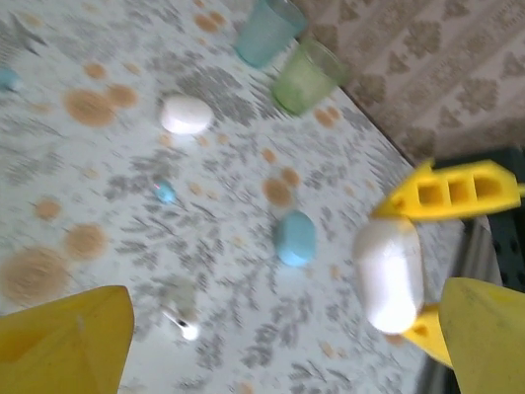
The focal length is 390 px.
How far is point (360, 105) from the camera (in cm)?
79.3
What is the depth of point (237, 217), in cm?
40.2
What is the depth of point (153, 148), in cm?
39.2
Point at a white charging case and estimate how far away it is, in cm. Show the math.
Location: (386, 251)
Edges: (382, 219), (398, 333)
Apparent size = √((398 - 382)² + (333 - 219)²) = 115 px
True size ≈ 4.4 cm
Distance from the camera = focal length · true size / apparent size = 390 · 4.4 / 115 = 14.9 cm
